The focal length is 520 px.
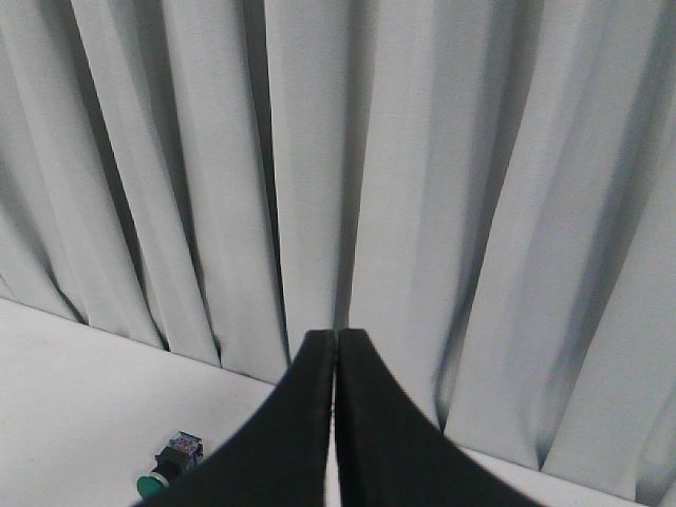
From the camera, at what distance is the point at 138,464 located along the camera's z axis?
25.19 inches

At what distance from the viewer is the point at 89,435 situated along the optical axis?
2.210 ft

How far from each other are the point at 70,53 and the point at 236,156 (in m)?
0.223

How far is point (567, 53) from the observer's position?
1.219 feet

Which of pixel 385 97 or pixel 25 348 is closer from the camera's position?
pixel 385 97

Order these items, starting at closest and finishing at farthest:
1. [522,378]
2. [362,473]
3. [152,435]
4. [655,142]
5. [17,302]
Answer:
1. [362,473]
2. [655,142]
3. [522,378]
4. [152,435]
5. [17,302]

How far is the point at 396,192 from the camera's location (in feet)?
1.576

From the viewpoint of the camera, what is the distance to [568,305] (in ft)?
1.642

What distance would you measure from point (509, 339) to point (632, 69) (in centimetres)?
26.7

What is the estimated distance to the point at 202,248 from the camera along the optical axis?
654mm

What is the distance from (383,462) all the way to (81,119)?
64.6cm

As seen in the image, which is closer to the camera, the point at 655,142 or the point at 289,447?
the point at 289,447

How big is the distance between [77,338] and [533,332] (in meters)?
0.688

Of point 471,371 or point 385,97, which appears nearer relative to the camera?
point 385,97

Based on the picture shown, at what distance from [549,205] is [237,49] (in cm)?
30.9

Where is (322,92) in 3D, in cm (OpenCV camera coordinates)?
(-1.1, -13.5, 47.2)

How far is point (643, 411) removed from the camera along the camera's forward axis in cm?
50.5

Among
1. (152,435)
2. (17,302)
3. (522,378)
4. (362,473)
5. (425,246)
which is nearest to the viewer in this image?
(362,473)

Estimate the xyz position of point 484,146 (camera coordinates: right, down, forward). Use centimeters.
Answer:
(13.3, -8.5, 46.4)

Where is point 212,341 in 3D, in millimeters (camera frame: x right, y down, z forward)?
(-177, 146, 759)

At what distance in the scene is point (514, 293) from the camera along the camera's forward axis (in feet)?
1.605

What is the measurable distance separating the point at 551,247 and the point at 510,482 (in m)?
0.314

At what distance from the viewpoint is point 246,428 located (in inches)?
2.91
